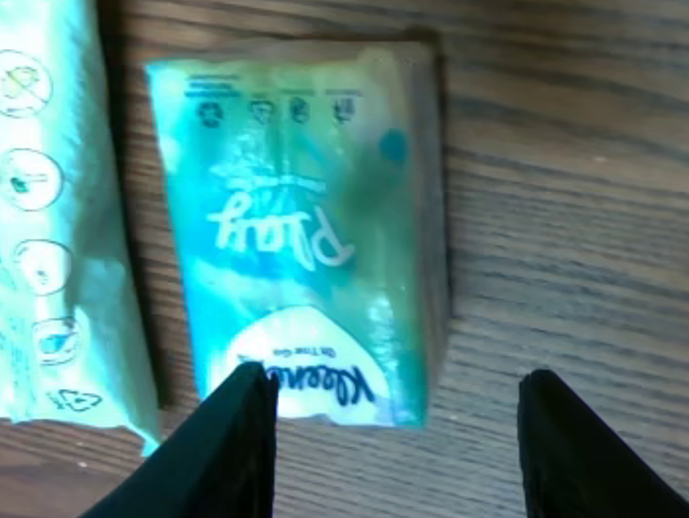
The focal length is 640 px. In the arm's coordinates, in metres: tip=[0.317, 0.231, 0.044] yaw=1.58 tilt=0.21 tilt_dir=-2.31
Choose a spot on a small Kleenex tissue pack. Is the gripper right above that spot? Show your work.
Small Kleenex tissue pack: at (295, 119)
Where the gripper would land: (438, 305)
Offset right in the image ~ -0.024 m
Offset up in the image ~ 0.036 m
Image right, in the arm's axes = (cos(yaw), sin(yaw)) = (cos(1.58), sin(1.58)) = (-0.009, 1.000)
Image up, in the arm's axes = (-sin(yaw), cos(yaw)) = (-1.000, -0.009)
Move = offset right * image right + offset up * image up = -0.024 * (-0.009, 1.000) + 0.036 * (-1.000, -0.009) = (-0.036, -0.024) m
Goal = tip + move = (0.317, 0.231) + (-0.036, -0.024) = (0.281, 0.207) m
Distance to move = sqrt((-0.036)**2 + (-0.024)**2) = 0.043 m
Lined up (within 0.02 m)? 0.043 >= 0.02, so no
